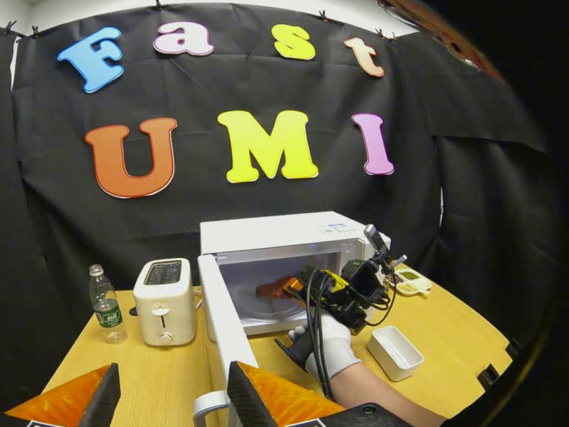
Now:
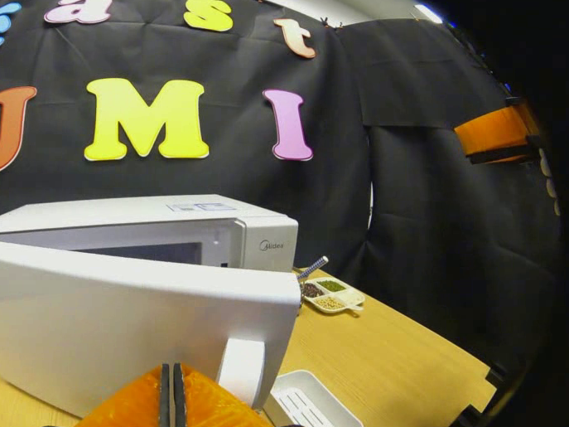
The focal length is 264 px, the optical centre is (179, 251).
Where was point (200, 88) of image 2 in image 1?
[304, 117]
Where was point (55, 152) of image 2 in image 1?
[200, 174]
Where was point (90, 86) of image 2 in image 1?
[220, 118]
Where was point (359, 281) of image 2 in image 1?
[432, 271]
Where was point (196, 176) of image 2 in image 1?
[310, 191]
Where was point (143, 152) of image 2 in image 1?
[271, 175]
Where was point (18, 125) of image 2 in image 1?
[168, 153]
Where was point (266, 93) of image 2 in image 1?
[354, 117]
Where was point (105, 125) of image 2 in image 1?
[239, 153]
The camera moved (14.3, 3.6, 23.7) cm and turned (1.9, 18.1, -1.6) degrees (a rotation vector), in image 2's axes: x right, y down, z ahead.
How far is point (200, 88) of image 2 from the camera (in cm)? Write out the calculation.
In image 1: (304, 117)
Lens distortion: too large to triangulate
Depth ≈ 64.3 cm
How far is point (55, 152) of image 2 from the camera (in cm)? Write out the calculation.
In image 1: (200, 174)
Lens distortion: too large to triangulate
Depth ≈ 57.9 cm
